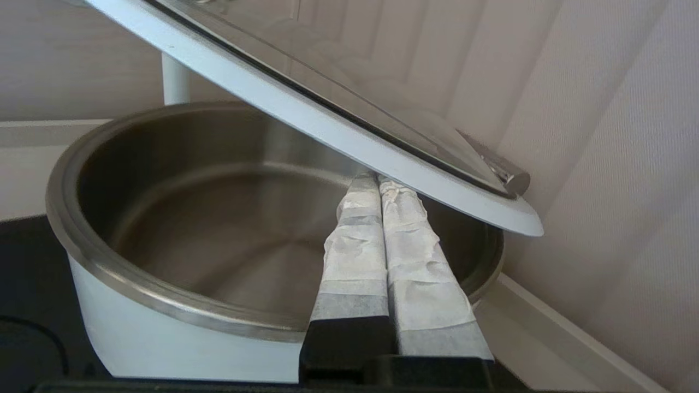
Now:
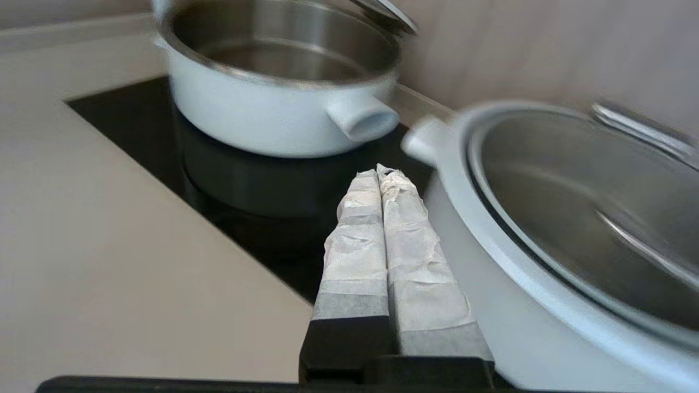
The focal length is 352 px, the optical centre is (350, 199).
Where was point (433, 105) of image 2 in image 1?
[545, 314]
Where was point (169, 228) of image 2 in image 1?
out of view
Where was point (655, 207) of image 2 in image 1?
out of view
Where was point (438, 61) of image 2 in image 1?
[560, 241]
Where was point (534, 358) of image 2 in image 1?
out of view
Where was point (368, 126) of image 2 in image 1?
out of view
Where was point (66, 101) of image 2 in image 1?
out of view
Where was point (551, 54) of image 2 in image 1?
out of view
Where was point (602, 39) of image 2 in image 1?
out of view
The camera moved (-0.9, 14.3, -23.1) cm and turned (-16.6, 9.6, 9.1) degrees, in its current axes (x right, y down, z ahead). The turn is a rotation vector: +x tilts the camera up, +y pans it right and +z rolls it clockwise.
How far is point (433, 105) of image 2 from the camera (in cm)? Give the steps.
Match in image 1: (545, 314)
Lens distortion: small
Without the rotation = (545, 314) rotated by (16.6, -9.6, -9.1) degrees = (474, 180)
Disparity in y = 180 - 105 = 75 px
Pixels from centre = 180 - 199 = -19 px
Depth = (focal length * move down - pixels from centre * move ahead) / disparity = (352 * 14.3 - (-19) * (-23.1)) / 75 = (5033.6 - 438.9) / 75 = 4594.7 / 75 = 61.3 cm
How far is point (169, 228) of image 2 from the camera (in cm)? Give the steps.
Match in image 1: out of view, so can't triangulate
Estimated depth ≈ 35.2 cm
